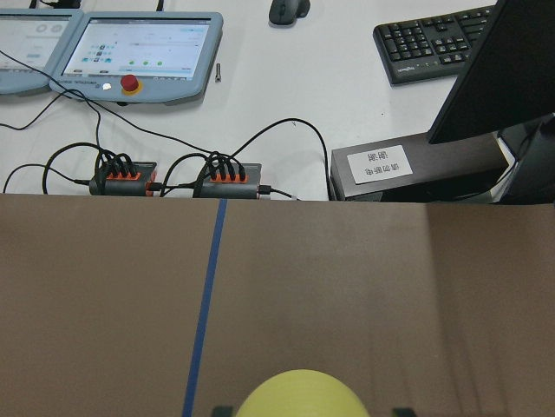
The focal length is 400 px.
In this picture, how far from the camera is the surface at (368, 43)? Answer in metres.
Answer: roughly 0.764 m
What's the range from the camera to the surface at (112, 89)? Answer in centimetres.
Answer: roughly 72.3 cm
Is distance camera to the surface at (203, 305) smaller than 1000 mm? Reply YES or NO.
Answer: YES
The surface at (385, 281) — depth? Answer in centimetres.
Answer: roughly 44.8 cm
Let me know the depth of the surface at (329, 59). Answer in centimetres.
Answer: roughly 75.3 cm
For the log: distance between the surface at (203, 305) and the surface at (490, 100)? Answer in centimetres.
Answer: roughly 38.5 cm
